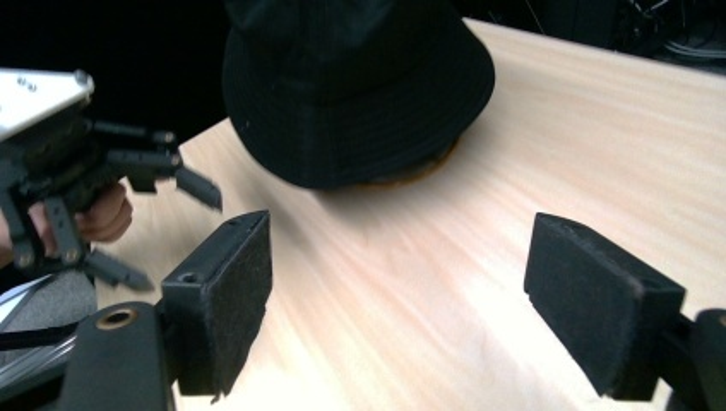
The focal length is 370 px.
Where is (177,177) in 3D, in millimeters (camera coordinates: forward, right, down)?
(279, -139, -21)

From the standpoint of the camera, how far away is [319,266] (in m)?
0.324

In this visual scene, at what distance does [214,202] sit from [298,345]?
126mm

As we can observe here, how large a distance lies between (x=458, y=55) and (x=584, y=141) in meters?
0.137

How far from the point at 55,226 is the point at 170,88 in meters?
0.943

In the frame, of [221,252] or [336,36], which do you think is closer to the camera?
[221,252]

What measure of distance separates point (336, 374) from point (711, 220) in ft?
0.914

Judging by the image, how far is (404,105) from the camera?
0.965ft

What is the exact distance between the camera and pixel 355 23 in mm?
242

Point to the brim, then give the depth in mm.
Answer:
(355, 148), 293 mm

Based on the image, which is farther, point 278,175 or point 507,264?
point 278,175

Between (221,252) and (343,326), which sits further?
(343,326)

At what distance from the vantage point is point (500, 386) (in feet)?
0.737

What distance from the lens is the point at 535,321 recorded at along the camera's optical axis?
0.797 ft

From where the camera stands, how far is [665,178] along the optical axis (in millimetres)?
283

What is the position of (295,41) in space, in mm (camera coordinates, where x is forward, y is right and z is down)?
(248, -45, -109)

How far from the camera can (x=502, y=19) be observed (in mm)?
1435

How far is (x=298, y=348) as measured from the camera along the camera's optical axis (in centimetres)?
27.8
